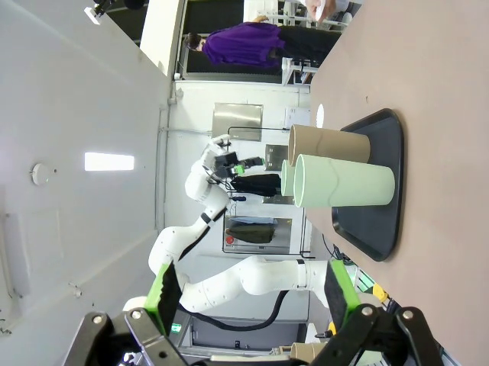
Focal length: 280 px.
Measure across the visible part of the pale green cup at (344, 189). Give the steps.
Real span ≈ 7.3 cm
Edges: (344, 160), (344, 206)
Span in the image = 206 - 160 = 46 px
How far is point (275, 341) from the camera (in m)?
4.281
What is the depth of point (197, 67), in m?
4.610
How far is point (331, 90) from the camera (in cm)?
79.0
